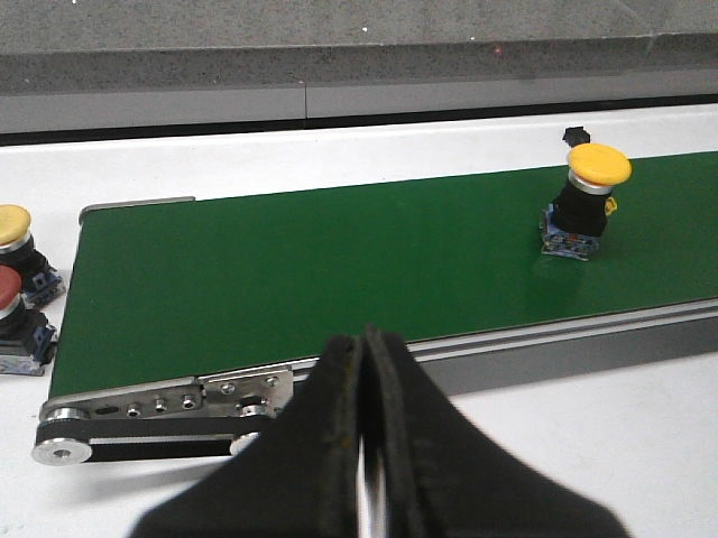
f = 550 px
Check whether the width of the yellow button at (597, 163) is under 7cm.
Yes.

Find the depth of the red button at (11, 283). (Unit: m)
0.341m.

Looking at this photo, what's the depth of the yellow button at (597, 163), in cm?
34.7cm.

